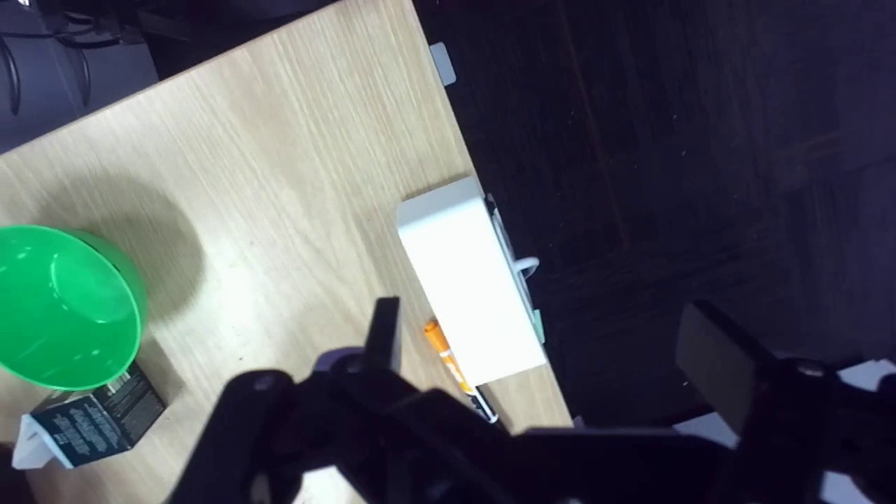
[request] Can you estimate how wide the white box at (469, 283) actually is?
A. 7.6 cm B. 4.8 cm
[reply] A
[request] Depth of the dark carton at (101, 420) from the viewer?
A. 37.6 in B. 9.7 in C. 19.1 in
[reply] C
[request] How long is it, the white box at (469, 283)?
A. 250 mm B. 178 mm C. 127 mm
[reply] B
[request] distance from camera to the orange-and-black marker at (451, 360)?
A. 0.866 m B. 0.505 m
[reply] B
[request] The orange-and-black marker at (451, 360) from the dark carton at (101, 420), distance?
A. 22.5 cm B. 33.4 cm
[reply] B
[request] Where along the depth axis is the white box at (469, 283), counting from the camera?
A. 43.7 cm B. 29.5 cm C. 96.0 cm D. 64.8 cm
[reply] A
